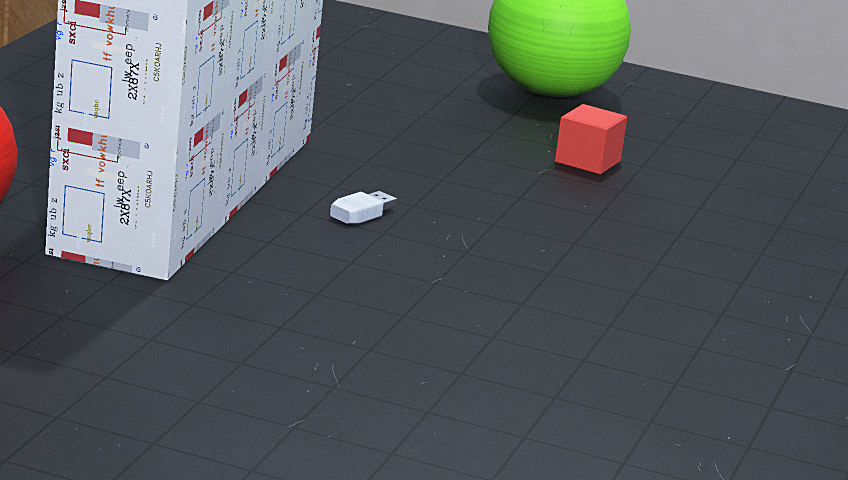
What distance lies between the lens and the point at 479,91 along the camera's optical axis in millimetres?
1380

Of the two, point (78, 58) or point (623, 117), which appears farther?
point (623, 117)

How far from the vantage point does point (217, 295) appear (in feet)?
3.557

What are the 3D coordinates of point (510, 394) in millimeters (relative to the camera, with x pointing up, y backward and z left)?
(-65, -1023, -36)

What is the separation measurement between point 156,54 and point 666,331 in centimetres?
26.1

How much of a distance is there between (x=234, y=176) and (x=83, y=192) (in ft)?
0.314

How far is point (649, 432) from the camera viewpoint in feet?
3.295

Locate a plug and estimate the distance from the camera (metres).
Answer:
(361, 207), 1.177 metres

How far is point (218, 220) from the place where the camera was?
3.769 ft

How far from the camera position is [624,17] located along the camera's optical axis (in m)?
1.362

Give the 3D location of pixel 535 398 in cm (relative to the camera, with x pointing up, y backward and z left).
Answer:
(-6.7, -102.2, -4.7)

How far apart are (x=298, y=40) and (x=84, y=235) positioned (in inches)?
7.19

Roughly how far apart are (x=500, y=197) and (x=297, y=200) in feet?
0.350

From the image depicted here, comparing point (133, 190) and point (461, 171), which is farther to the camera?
point (461, 171)

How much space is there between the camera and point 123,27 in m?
1.054

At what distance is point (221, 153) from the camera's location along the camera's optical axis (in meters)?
1.132

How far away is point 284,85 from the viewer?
1212mm

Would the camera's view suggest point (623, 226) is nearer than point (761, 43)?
Yes
